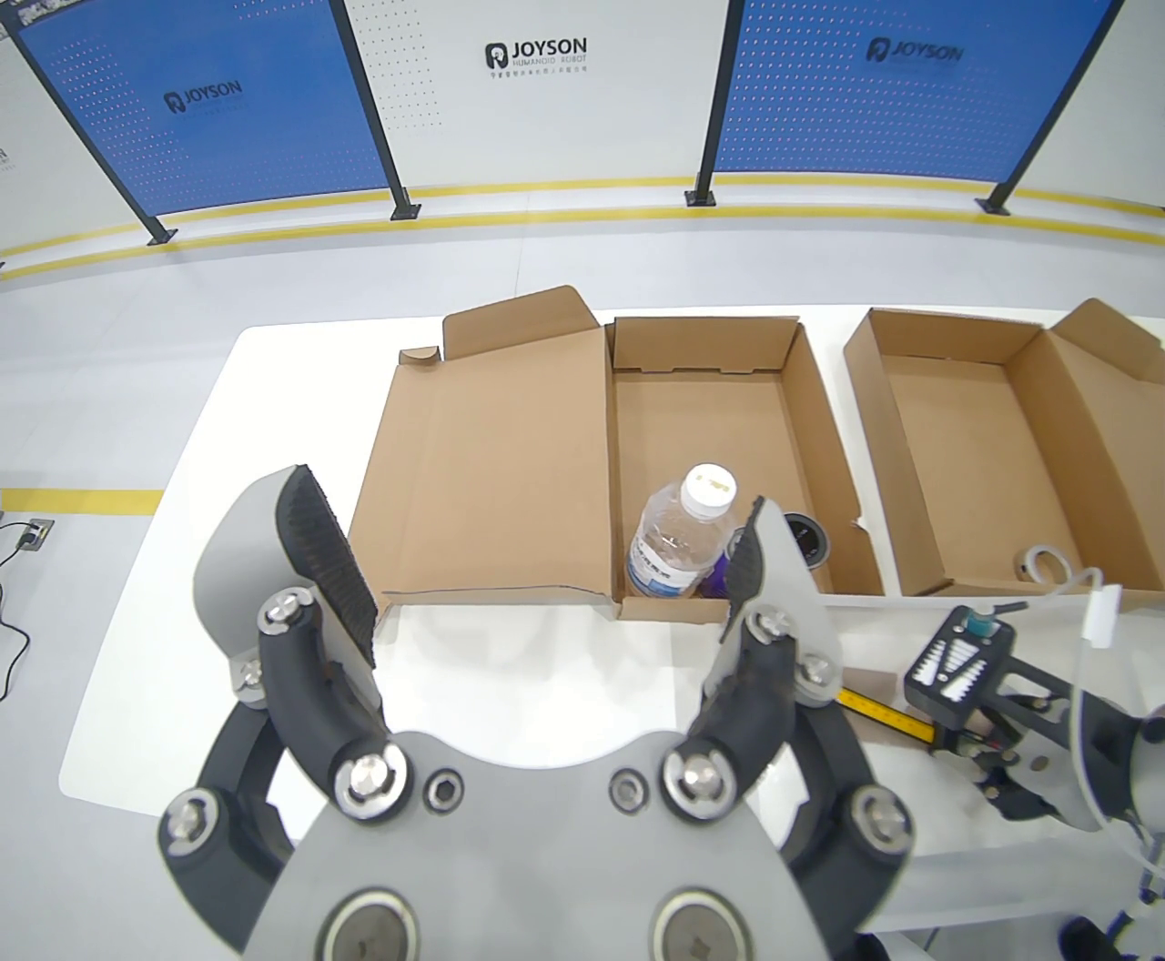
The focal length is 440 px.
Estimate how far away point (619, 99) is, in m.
1.789
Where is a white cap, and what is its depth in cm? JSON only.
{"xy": [710, 489], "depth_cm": 26.2}
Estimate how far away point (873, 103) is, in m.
1.706
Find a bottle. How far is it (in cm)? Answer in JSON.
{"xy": [685, 525], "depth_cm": 28.5}
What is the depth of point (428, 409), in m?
0.514
